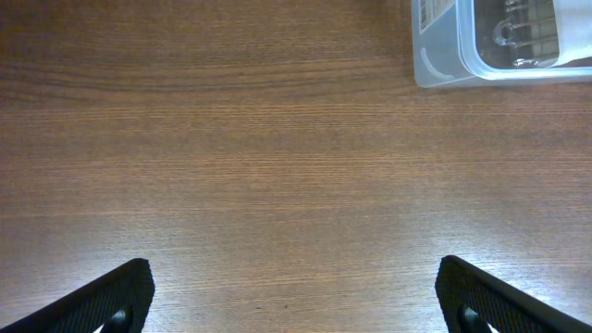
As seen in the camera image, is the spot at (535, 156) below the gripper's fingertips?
No.

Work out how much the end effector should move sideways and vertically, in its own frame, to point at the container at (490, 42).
In the gripper frame, pointing the fingers straight at the container at (490, 42) calls for a shift of 17.6 cm right and 5.6 cm up.

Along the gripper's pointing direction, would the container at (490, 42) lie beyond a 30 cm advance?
no

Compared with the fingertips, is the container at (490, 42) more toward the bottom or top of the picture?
The container at (490, 42) is nearer the top of the picture than the fingertips.

